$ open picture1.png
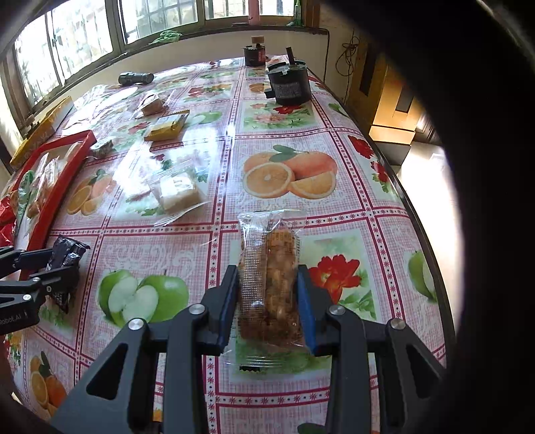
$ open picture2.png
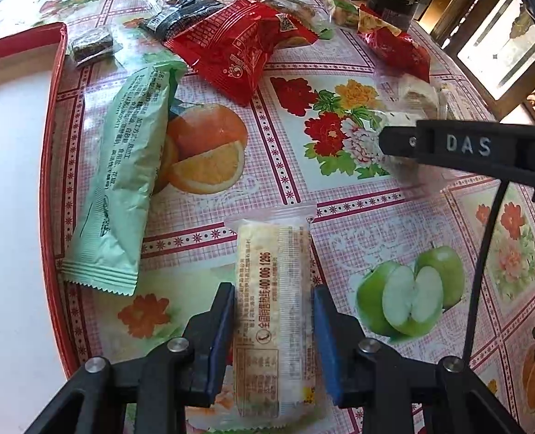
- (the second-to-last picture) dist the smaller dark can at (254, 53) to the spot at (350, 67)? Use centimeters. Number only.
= 102.2
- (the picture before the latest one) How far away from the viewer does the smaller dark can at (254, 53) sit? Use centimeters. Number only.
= 40.1
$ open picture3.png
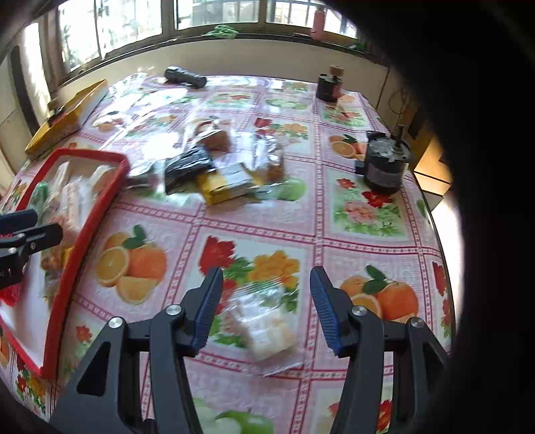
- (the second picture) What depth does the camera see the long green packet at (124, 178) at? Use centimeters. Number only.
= 11.4
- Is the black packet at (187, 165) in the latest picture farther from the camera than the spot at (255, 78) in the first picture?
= No
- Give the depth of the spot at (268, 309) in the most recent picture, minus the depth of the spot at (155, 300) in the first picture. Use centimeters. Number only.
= 2.3
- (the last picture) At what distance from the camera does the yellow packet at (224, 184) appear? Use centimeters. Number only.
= 20.7
